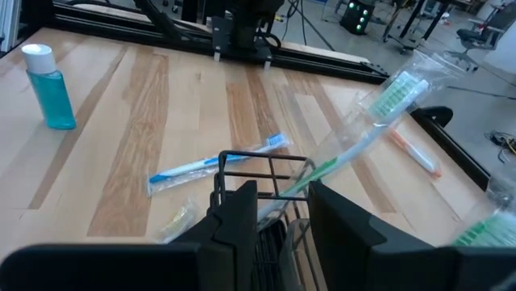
Query: Under 40 centimetres from my fingertips to the toothbrush at (x=276, y=141)? (Y/N)
Result: Y.
Query: The white cap at (x=38, y=56) — how much sideways and how much up or down to line up? Roughly is fine.
Result: Left by 22 centimetres, then up by 5 centimetres.
Query: Robot self-check: advance 7 centimetres in gripper direction; still short of the white cap at (x=38, y=56)? (Y/N)
Result: Y.
Query: Where does the blue-liquid bottle at (x=45, y=76) sit relative to the end effector, in its frame, along all three axes? Roughly is fine.
Result: Left by 22 centimetres, then up by 3 centimetres, then forward by 17 centimetres.
